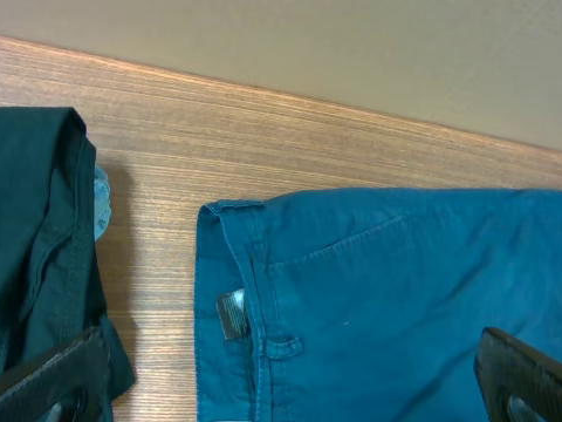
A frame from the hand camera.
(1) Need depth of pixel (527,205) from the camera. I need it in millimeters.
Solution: around 401 millimetres
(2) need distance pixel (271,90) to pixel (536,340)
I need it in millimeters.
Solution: around 362 millimetres
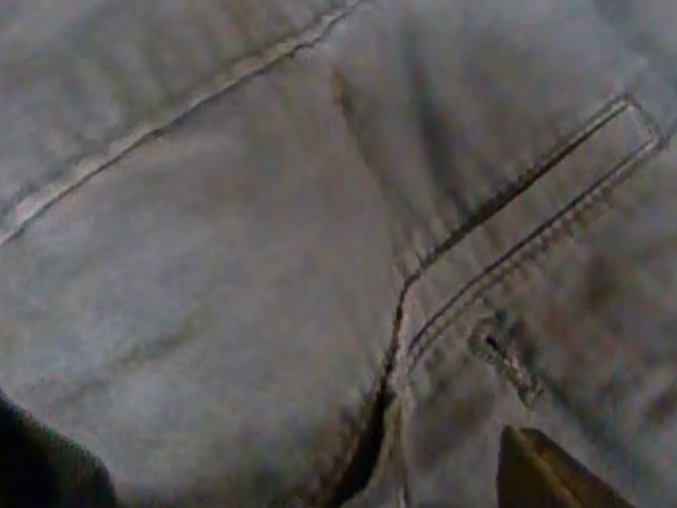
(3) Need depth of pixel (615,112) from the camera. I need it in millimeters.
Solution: around 144 millimetres
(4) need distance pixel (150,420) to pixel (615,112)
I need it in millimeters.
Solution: around 120 millimetres
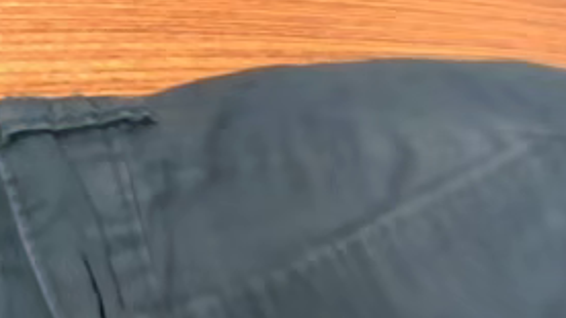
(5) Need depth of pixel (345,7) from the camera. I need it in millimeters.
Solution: around 255 millimetres
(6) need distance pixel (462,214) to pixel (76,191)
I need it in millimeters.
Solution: around 126 millimetres
